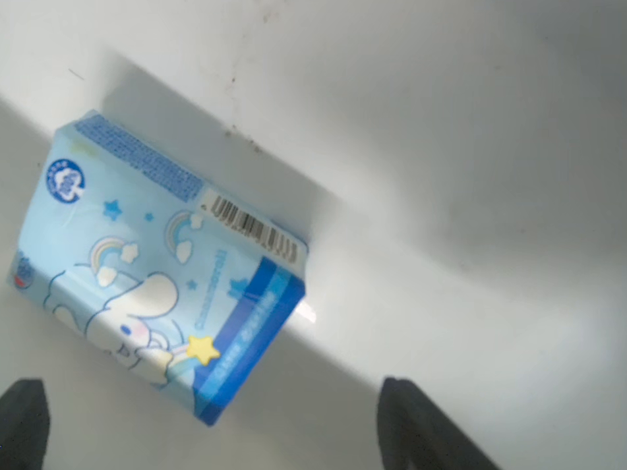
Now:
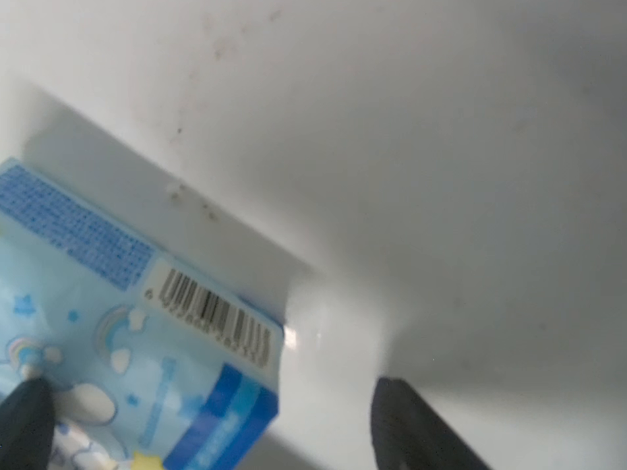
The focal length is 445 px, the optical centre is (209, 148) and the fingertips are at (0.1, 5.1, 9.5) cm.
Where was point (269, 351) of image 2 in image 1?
[297, 256]
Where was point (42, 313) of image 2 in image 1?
[125, 215]
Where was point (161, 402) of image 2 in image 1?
[215, 285]
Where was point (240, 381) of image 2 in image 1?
[275, 270]
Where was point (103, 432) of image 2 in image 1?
[164, 323]
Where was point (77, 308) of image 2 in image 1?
[152, 210]
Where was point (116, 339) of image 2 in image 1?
[181, 234]
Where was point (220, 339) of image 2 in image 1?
[258, 242]
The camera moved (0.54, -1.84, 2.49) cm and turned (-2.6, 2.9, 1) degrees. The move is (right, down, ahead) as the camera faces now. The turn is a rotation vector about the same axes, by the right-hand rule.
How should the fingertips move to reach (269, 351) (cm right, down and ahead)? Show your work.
In image 1: (297, 256)
Lens distortion: small
With the camera's turn undone = (297, 256) rotated by (2.6, -2.9, -1) degrees = (275, 233)
Parallax in y = 233 - 351 = -118 px
Pixels from centre = 233 - 148 = 85 px
Depth = (focal length * move down - pixels from centre * move ahead) / parallax = (445 * (-1.84) - 85 * 2.49) / (-118) = (-818.8 - 211.65) / (-118) = -1030.45 / (-118) = 8.7 cm
Right of the camera: about 1.2 cm
Down from the camera: about 3.7 cm
Offset = (right, down, depth) - fingertips = (1.2, 3.7, 8.7) - (0.1, 5.1, 9.5) = (1.1, -1.4, -0.8) cm
Between the fingers? maybe
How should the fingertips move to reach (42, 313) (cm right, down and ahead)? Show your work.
In image 1: (125, 215)
Lens distortion: small
With the camera's turn undone = (125, 215) rotated by (2.6, -2.9, -1) degrees = (103, 197)
Parallax in y = 197 - 313 = -116 px
Pixels from centre = 197 - 148 = 49 px
Depth = (focal length * move down - pixels from centre * move ahead) / parallax = (445 * (-1.84) - 49 * 2.49) / (-116) = (-818.8 - 122.01) / (-116) = -940.81 / (-116) = 8.1 cm
Right of the camera: about -3.0 cm
Down from the camera: about 2.8 cm
Offset = (right, down, depth) - fingertips = (-3.0, 2.8, 8.1) - (0.1, 5.1, 9.5) = (-3.1, -2.3, -1.4) cm
Between the fingers? no
